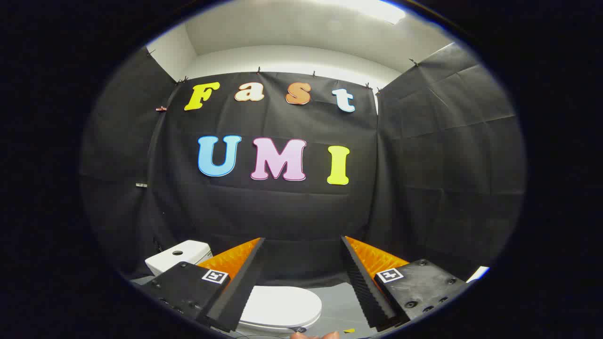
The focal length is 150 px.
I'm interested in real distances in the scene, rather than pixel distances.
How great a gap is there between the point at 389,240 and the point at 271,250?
82.1 centimetres

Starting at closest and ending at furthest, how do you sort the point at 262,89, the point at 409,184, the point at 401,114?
the point at 409,184 → the point at 401,114 → the point at 262,89

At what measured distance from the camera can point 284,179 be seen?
3.199 ft

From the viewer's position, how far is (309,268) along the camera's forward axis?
0.948m

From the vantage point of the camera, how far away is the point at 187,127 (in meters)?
0.881

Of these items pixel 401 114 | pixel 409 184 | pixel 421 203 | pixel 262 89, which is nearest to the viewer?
pixel 421 203

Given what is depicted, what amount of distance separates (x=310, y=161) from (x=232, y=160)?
52.3cm

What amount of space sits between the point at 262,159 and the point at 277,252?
723 mm

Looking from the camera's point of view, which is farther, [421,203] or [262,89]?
[262,89]

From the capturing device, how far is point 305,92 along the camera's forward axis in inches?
42.96

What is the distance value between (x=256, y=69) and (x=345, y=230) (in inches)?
69.57

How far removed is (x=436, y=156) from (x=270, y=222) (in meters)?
1.107

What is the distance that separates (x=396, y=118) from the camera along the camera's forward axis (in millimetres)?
964

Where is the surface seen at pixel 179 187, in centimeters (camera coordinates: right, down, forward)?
(-88.6, 9.6, 81.9)

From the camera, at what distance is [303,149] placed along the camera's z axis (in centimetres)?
102.7

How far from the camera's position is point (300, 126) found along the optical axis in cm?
104.6

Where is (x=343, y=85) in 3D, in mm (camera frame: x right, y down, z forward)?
(354, -961, 1171)

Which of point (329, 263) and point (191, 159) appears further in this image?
point (329, 263)

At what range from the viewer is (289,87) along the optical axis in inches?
42.18

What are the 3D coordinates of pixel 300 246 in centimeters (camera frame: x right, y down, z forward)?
(-3.2, 55.5, 94.7)

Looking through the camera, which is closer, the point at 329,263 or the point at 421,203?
the point at 421,203

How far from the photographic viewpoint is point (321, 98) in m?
1.110

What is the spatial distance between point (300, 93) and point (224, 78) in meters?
0.754
